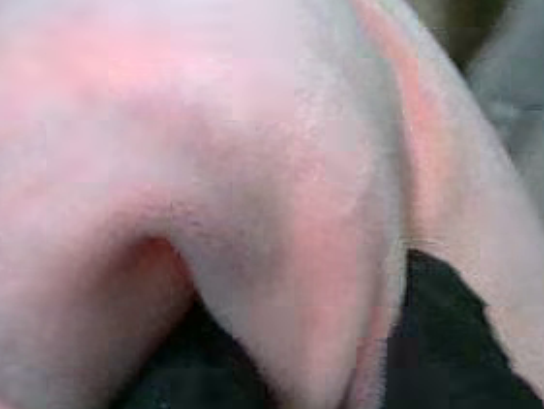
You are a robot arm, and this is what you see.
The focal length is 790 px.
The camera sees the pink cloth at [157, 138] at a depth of 6.3 cm.
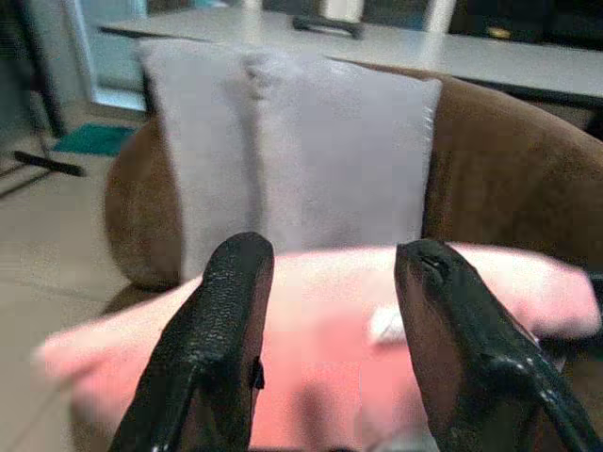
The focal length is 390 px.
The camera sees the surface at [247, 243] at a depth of 9.0 cm.
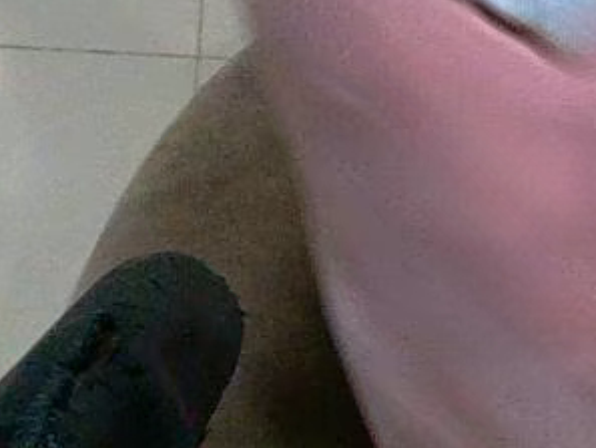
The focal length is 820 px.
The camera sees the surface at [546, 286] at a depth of 13.0 cm.
